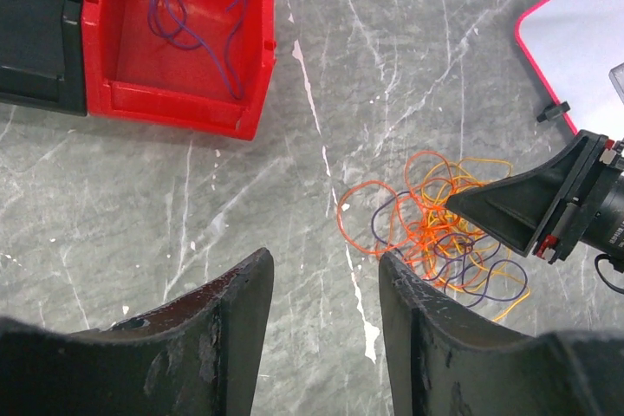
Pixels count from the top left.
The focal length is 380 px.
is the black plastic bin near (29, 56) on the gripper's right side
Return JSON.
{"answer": false}
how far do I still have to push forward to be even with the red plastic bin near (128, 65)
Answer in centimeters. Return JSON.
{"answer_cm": 20.4}
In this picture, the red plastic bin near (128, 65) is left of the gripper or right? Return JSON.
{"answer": "left"}
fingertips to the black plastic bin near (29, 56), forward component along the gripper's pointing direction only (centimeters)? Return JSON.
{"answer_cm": 16.3}
